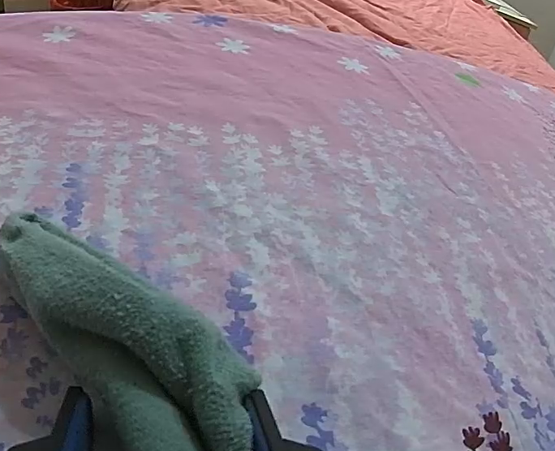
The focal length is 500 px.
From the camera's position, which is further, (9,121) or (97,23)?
(97,23)

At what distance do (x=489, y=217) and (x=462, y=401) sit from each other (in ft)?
0.354

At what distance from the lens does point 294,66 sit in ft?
0.957

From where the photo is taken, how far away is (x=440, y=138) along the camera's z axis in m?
0.271

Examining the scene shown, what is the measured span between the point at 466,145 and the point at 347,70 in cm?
8.8

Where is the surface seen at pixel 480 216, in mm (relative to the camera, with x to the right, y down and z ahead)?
(98, -6, 226)

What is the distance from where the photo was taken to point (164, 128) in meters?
0.215

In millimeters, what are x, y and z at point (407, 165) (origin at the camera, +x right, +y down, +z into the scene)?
(64, -30, 238)

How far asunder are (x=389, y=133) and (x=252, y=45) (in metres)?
0.108

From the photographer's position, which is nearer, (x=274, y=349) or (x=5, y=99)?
(x=274, y=349)

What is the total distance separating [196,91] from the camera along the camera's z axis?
24.5cm

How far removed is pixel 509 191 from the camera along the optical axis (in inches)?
9.97

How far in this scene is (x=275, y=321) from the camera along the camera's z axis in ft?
0.501

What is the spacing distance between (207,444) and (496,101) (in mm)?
339

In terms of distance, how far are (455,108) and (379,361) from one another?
0.217 m

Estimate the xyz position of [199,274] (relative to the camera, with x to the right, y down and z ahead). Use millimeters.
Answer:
(-25, 16, 159)

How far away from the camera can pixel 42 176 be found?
0.176 meters

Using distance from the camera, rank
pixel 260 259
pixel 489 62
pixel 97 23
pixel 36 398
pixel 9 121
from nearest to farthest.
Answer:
pixel 36 398 → pixel 260 259 → pixel 9 121 → pixel 97 23 → pixel 489 62

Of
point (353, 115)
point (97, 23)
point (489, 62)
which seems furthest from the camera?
point (489, 62)

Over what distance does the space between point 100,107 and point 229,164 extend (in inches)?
2.73

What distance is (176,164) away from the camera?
19.8cm

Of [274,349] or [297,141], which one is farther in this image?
[297,141]

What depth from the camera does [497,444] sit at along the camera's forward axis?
0.140 metres
